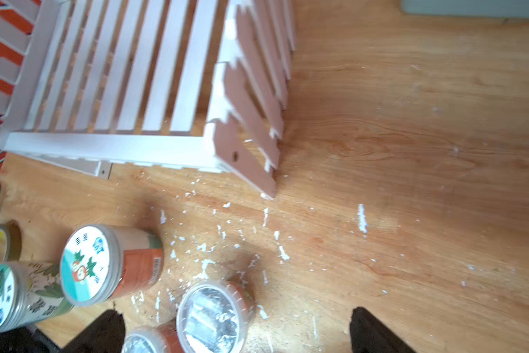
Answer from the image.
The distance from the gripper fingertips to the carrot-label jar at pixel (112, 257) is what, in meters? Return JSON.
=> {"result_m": 0.207}
